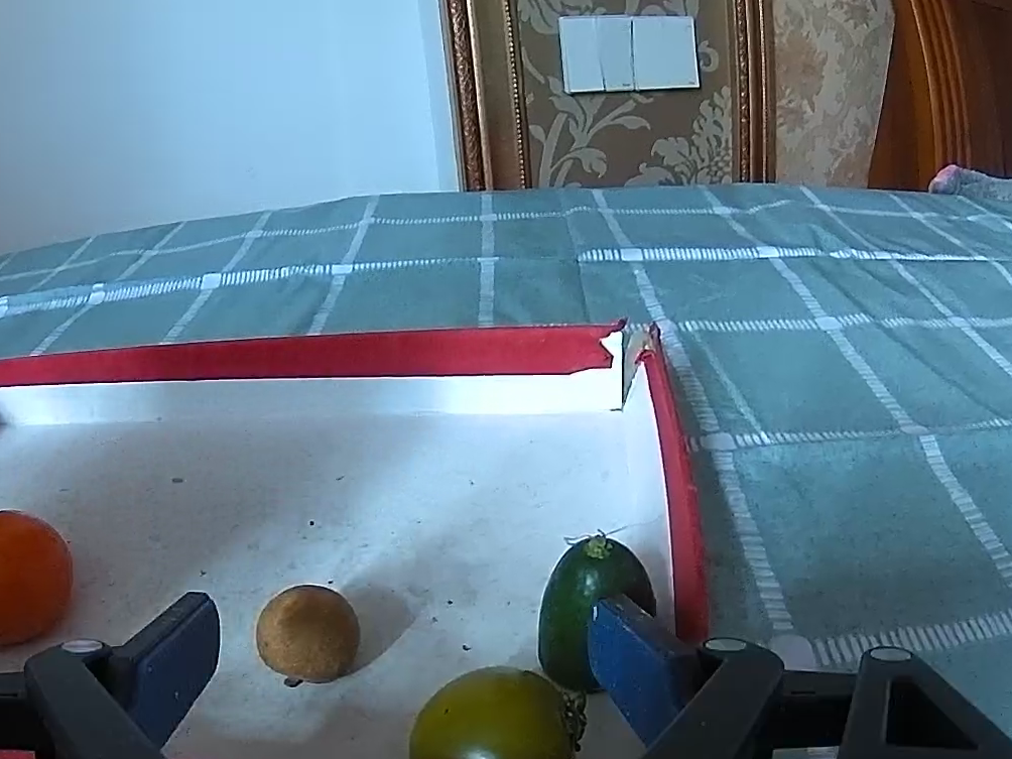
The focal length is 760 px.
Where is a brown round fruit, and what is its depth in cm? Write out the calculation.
Position in the image: (308, 634)
Opposite edges: (255, 633), (359, 633)
Span in the image = 359 - 255 = 104 px
Physical span ≈ 2.7 cm
Distance from the camera = focal length * physical span / span in the image = 760 * 2.7 / 104 = 19.7 cm
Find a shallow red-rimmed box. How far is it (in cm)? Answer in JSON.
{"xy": [425, 475], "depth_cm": 27.0}
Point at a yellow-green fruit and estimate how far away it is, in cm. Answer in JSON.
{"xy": [493, 725], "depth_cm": 14.4}
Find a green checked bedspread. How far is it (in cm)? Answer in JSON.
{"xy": [918, 466], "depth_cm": 23.8}
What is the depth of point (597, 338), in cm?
28.2
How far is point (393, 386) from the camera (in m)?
0.301
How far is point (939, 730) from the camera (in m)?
0.067
